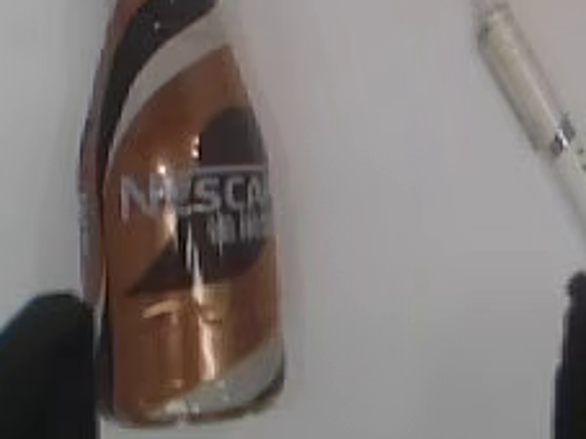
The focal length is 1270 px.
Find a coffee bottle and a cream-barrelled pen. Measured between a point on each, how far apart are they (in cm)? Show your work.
Coffee bottle: at (176, 174), depth ≈ 35.7 cm
Cream-barrelled pen: at (502, 45), depth ≈ 41.7 cm
Offset in the image plane ≈ 10.7 cm
Depth offset = 41.7 − 35.7 = 6.0 cm
Total distance = √(offset in the image plane² + depth offset²) = √(10.7² + 6.0²) = 12.3 cm
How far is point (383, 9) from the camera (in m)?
0.42
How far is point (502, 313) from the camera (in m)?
0.42
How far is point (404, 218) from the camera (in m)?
0.42
